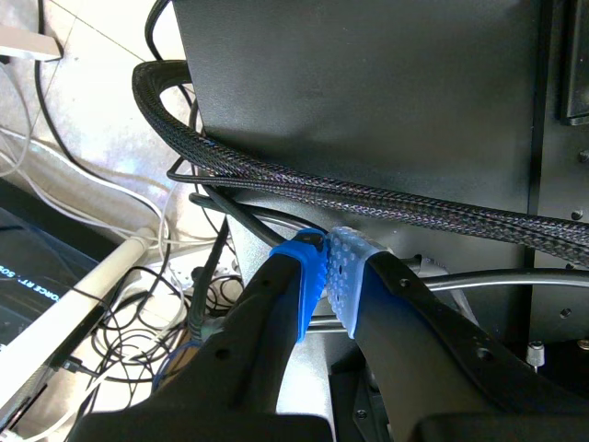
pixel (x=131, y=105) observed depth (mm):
874
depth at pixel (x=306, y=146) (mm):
172
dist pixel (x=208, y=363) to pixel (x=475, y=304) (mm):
185
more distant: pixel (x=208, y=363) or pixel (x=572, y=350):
pixel (x=572, y=350)
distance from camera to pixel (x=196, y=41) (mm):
153
